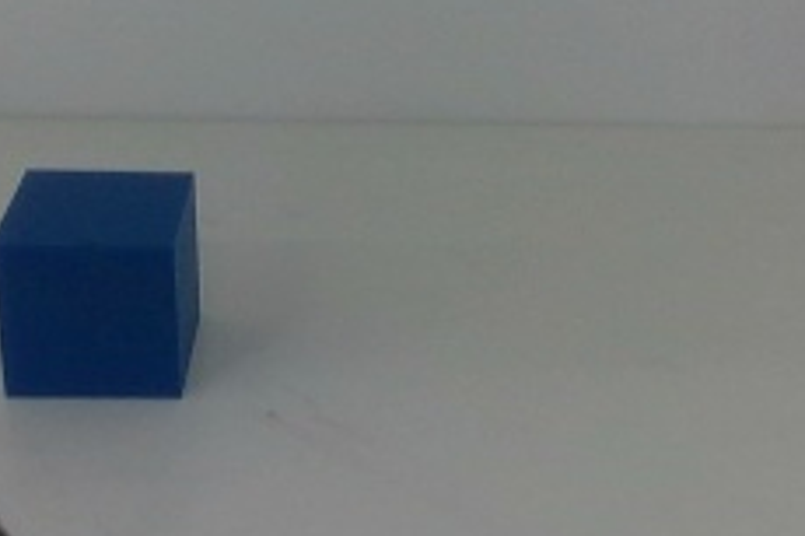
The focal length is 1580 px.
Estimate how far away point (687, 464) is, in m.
0.444
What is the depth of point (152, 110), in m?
0.667
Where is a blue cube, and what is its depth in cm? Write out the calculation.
Position in the image: (96, 260)
Edge pixels: (94, 173), (94, 394)
Size in the image = 394 − 173 = 221 px
Physical size ≈ 6.6 cm
Distance from the camera = focal length × physical size / size in the image = 1580 × 6.6 / 221 = 47.2 cm
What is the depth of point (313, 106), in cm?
66.9
